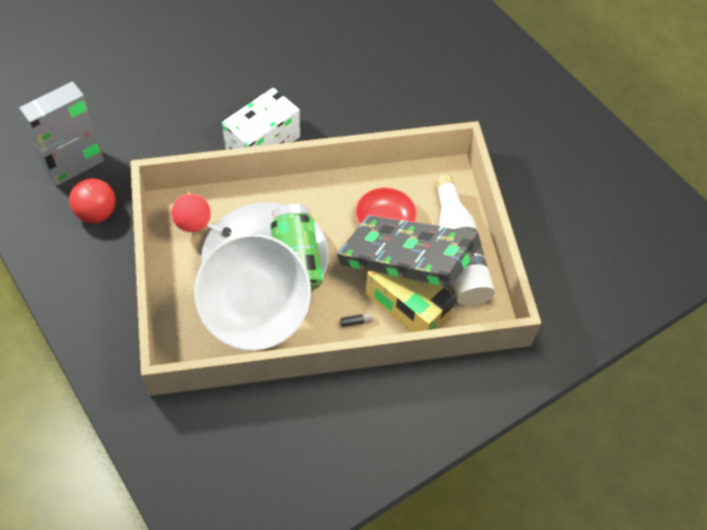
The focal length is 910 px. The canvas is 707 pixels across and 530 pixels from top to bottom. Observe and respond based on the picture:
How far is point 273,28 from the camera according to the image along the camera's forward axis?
5.909ft

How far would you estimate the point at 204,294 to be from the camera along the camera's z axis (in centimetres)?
136.2

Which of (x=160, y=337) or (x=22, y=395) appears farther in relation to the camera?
(x=22, y=395)

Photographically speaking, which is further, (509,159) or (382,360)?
(509,159)

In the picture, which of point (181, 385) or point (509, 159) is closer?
point (181, 385)

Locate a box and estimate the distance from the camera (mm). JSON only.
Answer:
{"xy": [411, 301], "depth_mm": 1404}

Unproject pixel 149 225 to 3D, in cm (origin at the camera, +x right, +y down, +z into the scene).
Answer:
(-34.8, -6.7, 154.2)

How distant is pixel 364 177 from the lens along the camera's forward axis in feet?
5.288

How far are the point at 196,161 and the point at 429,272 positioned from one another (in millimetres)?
462

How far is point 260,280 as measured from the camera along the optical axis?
4.587 ft

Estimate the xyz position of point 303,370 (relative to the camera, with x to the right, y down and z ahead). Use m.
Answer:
(-0.077, 0.162, 1.394)

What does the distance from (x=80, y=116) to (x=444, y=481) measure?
119.6 cm

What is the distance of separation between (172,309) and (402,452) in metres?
0.432

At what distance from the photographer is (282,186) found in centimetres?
159.5

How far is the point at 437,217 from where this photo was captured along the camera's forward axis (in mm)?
1572

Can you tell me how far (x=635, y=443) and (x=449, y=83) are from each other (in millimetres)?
1028

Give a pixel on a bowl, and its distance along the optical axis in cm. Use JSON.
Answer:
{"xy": [386, 205], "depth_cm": 157.6}

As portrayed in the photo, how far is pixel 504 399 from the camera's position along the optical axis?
1402mm

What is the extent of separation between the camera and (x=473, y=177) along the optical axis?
1619mm
